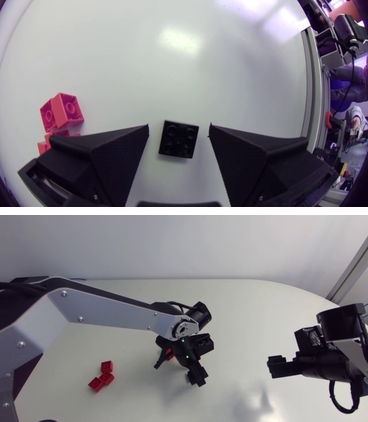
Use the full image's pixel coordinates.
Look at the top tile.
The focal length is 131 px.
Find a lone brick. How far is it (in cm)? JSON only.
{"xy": [179, 139], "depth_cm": 10.9}
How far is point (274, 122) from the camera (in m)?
0.142
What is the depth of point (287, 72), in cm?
15.8
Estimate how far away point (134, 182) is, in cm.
11.5
